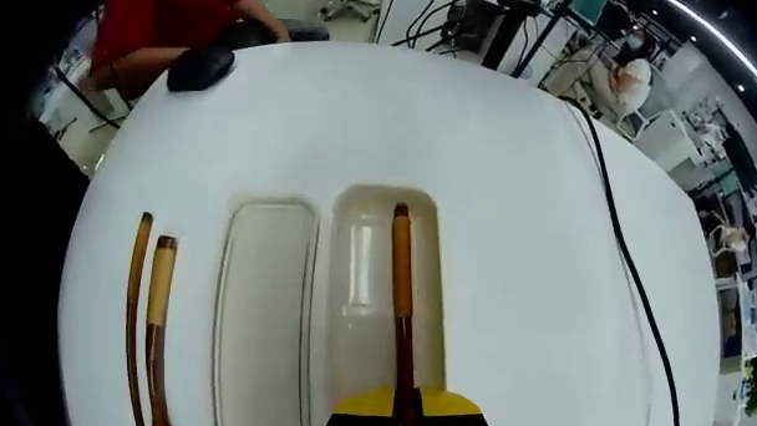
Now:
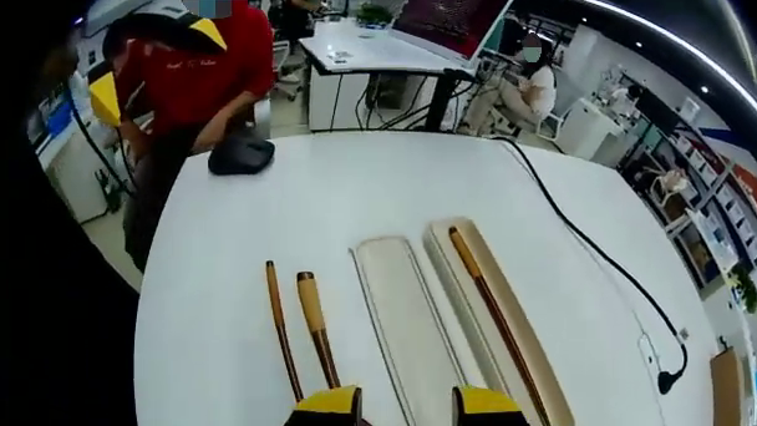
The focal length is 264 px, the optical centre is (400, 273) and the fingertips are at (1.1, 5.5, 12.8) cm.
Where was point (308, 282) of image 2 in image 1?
[166, 253]
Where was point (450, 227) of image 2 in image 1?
[398, 204]
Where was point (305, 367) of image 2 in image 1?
[141, 368]
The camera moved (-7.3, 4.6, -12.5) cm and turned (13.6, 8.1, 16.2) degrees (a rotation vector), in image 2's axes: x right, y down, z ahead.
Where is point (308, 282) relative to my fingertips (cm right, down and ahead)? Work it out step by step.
In image 1: (166, 253)
Lens distortion: too large to triangulate
Depth by eye ~ 20.9 cm
Right of the camera ~ -7.6 cm
Down from the camera ~ 0.8 cm
Offset = (right, down, depth) - fingertips = (-7.6, 0.8, 20.9) - (1.1, 5.5, 12.8) = (-8.7, -4.7, 8.1) cm
If I closed now, would that point be between the fingertips? no
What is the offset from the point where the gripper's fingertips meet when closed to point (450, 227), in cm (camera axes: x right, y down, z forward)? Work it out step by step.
In image 1: (398, 204)
Lens distortion: small
Corrected for the turn = (398, 204) rotated by (-13.6, -8.1, -16.2) degrees = (351, 275)
Parallax in x = 351 - 450 = -99 px
Pixels from centre = 351 - 400 = -49 px
Depth = (focal length * move right - pixels from centre * move ahead) / parallax = (264 * (-7.3) - (-49) * (-12.5)) / (-99) = (-1927.2 - 612.5) / (-99) = -2539.7 / (-99) = 25.7 cm
Right of the camera = (x - centre x) * depth / focal length = (450 - 400) * 25.7 / 264 = 4.9 cm
Down from the camera = (y - centre y) * depth / focal length = (227 - 273) * 25.7 / 264 = -4.5 cm
Offset = (right, down, depth) - fingertips = (4.9, -4.5, 25.7) - (1.1, 5.5, 12.8) = (3.8, -10.0, 12.9) cm
If I closed now, would that point be between the fingertips? no
